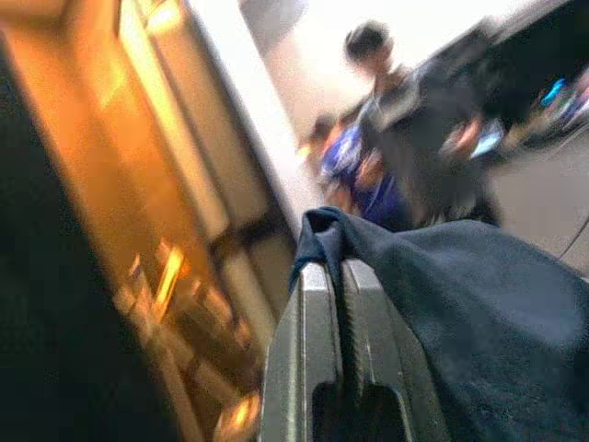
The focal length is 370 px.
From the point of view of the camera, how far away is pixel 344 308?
87mm

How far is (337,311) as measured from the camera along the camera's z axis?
8.9 centimetres

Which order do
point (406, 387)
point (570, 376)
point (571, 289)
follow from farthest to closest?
point (571, 289), point (570, 376), point (406, 387)

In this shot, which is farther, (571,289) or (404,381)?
(571,289)

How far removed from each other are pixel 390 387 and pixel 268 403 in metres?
0.022

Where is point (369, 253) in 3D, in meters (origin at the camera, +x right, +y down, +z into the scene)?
(0.021, 0.011, 0.105)

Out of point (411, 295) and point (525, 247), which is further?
point (525, 247)

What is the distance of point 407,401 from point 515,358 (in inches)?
1.68

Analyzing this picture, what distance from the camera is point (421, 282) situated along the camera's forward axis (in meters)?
0.100

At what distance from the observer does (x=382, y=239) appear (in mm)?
108

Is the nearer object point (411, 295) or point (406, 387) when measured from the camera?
point (406, 387)

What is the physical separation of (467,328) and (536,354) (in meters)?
0.016

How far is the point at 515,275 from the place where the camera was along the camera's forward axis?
11.9cm

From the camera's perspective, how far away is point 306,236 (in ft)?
0.359

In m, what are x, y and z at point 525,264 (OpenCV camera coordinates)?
(0.077, 0.016, 0.123)

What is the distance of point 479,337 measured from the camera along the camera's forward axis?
0.092 metres

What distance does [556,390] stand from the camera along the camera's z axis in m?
0.087

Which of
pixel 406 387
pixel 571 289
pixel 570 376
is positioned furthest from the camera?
pixel 571 289

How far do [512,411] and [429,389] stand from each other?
3.2 cm

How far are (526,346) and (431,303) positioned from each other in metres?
0.024

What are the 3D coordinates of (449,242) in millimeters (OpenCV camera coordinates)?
(55, 10, 132)

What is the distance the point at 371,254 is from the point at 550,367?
0.050 meters

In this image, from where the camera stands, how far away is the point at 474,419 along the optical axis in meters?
0.083
